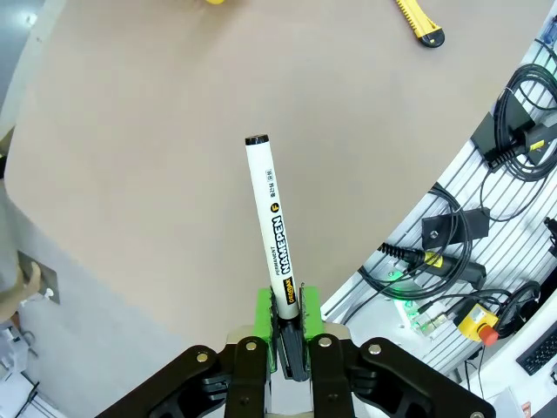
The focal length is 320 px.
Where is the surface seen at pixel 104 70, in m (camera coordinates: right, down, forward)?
(-0.239, -0.196, 0.361)

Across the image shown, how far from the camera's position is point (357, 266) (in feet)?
1.423

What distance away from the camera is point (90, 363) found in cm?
184.9

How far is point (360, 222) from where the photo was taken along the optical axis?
0.410 m

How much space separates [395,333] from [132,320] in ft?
5.210

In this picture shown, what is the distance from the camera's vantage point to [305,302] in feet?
0.459

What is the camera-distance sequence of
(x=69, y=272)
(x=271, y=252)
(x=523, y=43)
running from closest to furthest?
(x=271, y=252) < (x=523, y=43) < (x=69, y=272)

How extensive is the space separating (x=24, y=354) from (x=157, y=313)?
2.631 meters

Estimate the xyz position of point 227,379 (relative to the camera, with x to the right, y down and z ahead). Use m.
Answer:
(-0.018, 0.061, 0.102)

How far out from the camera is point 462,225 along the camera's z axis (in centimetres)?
51.9

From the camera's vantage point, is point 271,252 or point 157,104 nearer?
point 271,252

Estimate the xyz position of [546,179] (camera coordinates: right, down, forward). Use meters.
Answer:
(0.579, -0.070, 0.496)

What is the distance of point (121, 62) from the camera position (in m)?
0.356

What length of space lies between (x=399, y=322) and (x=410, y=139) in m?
0.342

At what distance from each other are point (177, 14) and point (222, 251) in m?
0.329

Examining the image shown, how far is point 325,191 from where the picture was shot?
40.0 cm

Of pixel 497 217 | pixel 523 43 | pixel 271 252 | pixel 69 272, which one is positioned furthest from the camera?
pixel 69 272

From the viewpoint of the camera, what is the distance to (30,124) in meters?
0.393

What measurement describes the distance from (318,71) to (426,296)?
464 millimetres

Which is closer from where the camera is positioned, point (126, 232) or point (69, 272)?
point (126, 232)

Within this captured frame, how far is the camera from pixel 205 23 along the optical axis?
0.335m

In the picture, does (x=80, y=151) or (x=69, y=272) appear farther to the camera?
(x=69, y=272)

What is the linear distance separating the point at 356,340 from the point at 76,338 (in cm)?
207.9
